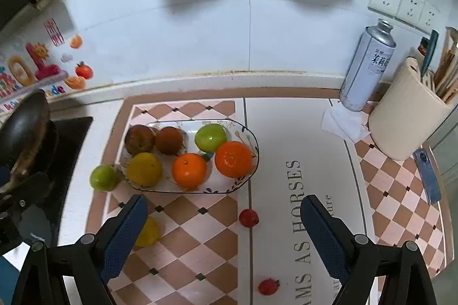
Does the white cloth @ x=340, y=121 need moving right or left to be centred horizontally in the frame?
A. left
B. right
A
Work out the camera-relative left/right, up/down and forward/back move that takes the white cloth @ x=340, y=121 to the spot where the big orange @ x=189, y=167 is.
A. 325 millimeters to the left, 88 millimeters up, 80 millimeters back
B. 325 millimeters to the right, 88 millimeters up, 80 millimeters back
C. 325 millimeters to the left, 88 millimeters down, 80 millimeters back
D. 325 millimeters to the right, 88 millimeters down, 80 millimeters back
C
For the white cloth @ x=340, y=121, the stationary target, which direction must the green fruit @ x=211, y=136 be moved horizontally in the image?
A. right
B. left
A
